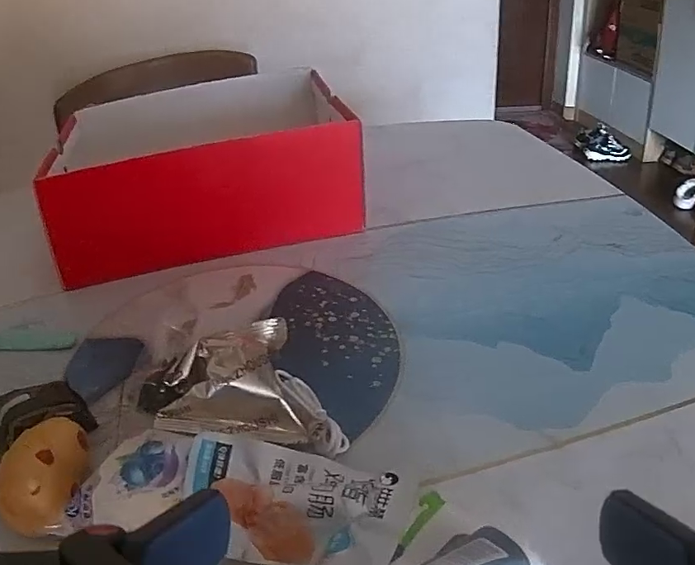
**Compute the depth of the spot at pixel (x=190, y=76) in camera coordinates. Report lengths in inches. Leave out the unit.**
49.5

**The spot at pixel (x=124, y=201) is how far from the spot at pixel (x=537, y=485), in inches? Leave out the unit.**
14.8

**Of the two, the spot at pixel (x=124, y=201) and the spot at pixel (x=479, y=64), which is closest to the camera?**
spot at pixel (x=124, y=201)

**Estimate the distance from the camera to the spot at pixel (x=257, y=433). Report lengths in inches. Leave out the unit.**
12.6

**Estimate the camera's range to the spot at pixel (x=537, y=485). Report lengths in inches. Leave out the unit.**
12.0

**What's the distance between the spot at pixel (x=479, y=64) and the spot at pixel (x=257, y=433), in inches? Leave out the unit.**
53.3

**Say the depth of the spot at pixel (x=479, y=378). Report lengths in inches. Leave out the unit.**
15.0

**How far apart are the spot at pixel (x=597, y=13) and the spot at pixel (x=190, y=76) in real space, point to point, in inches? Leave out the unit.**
96.0

